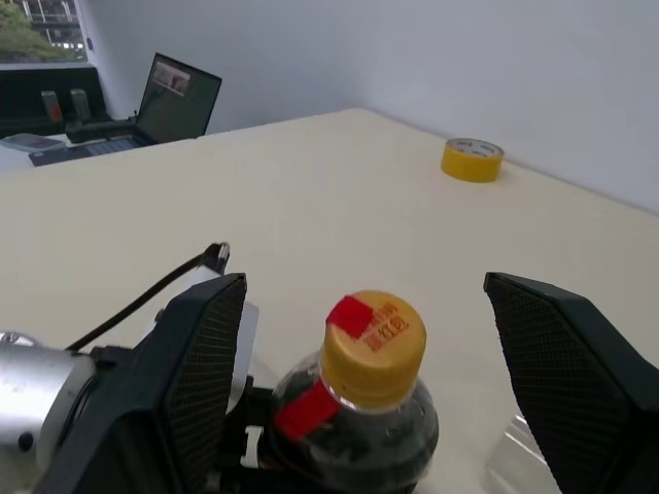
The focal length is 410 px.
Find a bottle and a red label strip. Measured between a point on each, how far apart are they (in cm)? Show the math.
Bottle: at (353, 424), depth: about 13.0 cm
Red label strip: at (351, 314), depth: about 11.8 cm
Gap across the image: about 3.7 cm
Depth gap = 13.0 - 11.8 = 1.2 cm
Straight-line distance = sqrt(gap across the image^2 + depth gap^2) = sqrt(3.7^2 + 1.2^2) = 3.9 cm
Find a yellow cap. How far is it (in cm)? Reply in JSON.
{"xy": [372, 367], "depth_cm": 10.9}
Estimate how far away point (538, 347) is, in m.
0.08
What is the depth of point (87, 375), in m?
0.16
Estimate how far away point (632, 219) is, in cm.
50.6
